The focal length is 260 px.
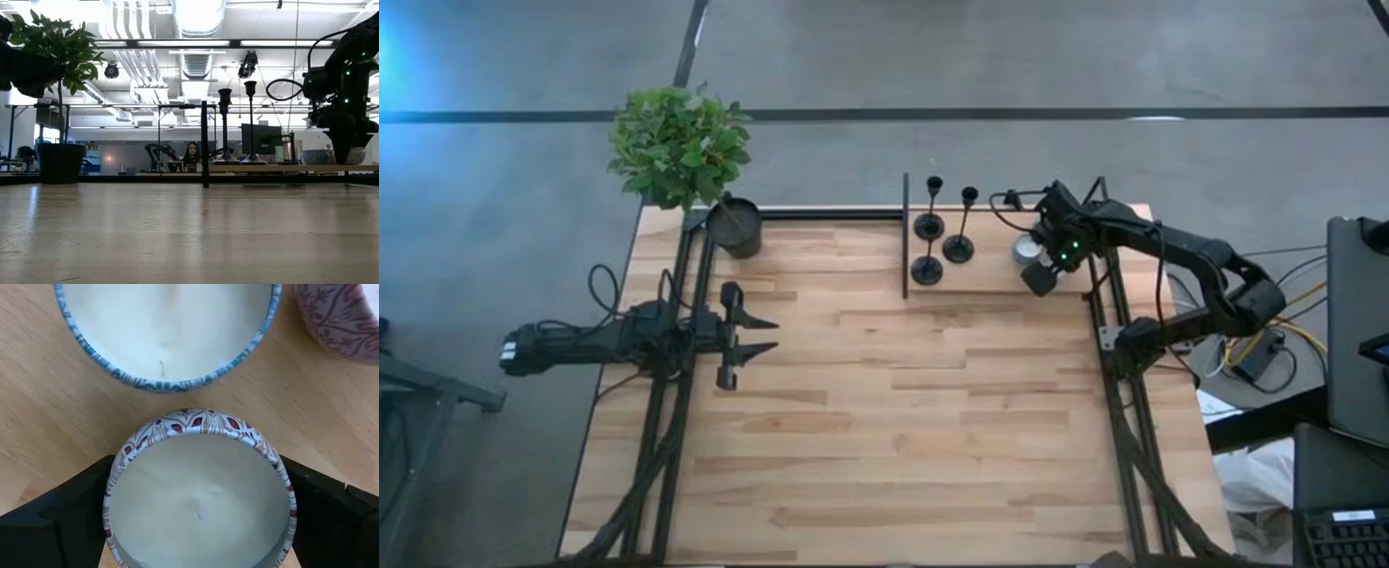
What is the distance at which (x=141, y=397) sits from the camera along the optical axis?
10.6cm

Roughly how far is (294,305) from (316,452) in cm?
6.4

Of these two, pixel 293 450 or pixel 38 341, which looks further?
pixel 293 450

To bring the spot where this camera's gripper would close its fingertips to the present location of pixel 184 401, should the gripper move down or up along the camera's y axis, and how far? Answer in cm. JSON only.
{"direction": "up", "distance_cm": 2.8}

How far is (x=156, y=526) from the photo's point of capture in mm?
95

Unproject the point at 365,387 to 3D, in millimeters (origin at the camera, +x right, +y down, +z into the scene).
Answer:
(77, -17, 117)

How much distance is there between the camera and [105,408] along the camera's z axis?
105 millimetres

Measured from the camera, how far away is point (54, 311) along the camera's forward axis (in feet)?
0.31

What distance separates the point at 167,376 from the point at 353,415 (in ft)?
0.30

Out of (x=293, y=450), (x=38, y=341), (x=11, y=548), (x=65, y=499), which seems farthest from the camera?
(x=293, y=450)

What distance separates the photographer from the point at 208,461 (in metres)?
0.09

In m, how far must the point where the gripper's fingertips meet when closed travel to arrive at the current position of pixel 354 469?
0.08

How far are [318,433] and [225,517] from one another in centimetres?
5.9

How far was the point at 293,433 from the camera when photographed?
11.7 centimetres

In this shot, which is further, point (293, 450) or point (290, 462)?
point (293, 450)

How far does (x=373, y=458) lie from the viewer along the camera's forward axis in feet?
0.41

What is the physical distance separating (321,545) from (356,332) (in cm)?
6.3

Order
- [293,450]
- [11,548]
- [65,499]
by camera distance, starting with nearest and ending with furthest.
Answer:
[11,548], [65,499], [293,450]

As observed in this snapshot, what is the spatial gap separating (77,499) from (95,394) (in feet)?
0.16

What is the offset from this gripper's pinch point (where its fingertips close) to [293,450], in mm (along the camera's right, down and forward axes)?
(43, -7, 9)

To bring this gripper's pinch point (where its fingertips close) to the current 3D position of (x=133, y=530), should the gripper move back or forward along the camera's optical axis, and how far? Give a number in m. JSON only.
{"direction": "back", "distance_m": 0.018}

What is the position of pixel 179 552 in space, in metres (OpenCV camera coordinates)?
(-0.004, 0.048, 0.097)

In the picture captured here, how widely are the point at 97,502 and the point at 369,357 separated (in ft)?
0.32

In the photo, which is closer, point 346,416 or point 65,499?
point 65,499

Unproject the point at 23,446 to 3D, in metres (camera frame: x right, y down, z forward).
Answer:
(-0.071, 0.009, 0.104)

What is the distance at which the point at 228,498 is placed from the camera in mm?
94

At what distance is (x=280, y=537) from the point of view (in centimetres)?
9.0
